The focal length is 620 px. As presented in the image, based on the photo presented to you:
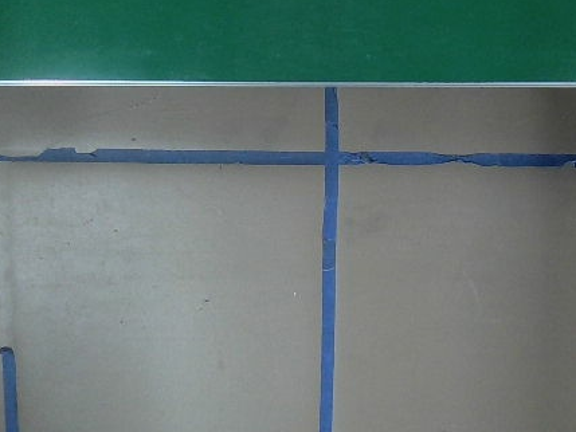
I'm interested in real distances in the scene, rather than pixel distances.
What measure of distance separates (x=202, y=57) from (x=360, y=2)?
102 millimetres

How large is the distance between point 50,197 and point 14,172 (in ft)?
0.106

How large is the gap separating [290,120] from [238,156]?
4.7cm

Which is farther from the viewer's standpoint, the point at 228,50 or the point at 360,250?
the point at 360,250

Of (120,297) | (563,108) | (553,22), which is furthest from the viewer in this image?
(120,297)

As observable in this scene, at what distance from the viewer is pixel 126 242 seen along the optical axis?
1.569 feet

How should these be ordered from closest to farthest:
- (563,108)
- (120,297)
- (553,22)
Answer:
(553,22) → (563,108) → (120,297)

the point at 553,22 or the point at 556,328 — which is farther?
the point at 556,328

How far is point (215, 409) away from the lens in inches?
19.32

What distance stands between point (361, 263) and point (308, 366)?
92 mm

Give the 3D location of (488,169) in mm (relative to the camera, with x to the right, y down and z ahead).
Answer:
(149, -35, 461)

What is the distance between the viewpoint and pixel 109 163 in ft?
1.548

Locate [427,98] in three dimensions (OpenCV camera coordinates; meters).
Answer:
(0.103, -0.086, 0.457)

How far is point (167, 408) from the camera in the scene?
49.2 cm

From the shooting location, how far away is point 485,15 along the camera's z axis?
37.9cm

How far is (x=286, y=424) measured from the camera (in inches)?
19.29

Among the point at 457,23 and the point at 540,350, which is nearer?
the point at 457,23

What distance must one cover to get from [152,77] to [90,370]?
0.788ft

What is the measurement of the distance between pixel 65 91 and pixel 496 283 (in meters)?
0.352

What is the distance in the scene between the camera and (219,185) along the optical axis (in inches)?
18.53

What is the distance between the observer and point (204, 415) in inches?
19.35

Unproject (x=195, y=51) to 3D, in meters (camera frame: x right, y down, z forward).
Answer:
(-0.057, -0.101, 0.388)

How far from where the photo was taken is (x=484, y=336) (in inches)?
18.72
